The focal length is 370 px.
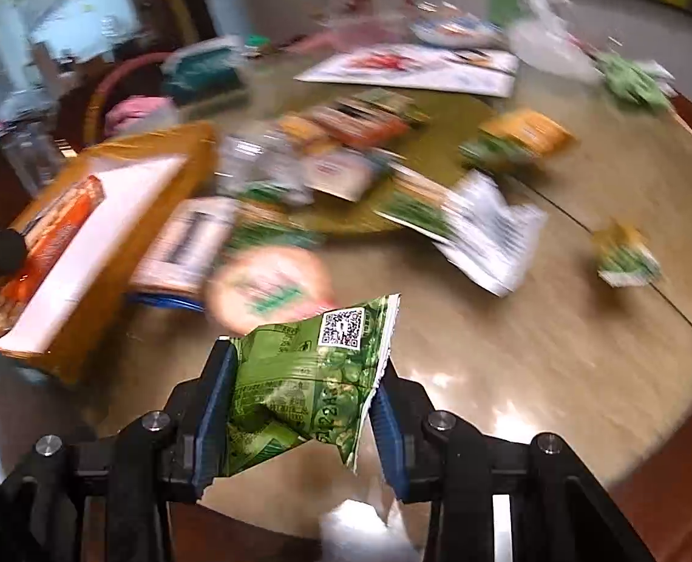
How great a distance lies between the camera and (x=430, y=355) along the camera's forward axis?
0.224 m

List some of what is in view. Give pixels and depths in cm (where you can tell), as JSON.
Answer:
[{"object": "teal tissue box", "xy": [199, 76], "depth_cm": 50.8}, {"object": "packet", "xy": [59, 219]}, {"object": "printed flyer", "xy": [413, 70], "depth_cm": 48.1}, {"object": "round table", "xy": [575, 328], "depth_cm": 21.3}, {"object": "crumpled green snack bag", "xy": [303, 382], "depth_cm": 9.7}]

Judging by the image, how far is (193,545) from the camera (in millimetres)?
159

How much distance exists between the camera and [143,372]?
0.244 metres

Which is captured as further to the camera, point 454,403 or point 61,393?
point 61,393

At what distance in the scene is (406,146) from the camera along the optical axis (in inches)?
13.65

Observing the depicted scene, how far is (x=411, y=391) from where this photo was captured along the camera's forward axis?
0.314ft

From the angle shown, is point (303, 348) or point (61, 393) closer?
point (303, 348)

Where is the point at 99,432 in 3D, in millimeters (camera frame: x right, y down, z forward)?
(-173, 114, 211)

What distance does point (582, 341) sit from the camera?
0.675 ft

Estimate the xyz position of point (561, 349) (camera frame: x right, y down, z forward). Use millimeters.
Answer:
(137, 45, 206)

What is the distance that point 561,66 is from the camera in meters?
0.411

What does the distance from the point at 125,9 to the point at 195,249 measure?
5.983ft

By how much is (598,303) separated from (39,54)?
1639 millimetres

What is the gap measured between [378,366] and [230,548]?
0.153 meters

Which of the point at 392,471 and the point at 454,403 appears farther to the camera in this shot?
the point at 454,403

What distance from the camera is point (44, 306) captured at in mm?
257
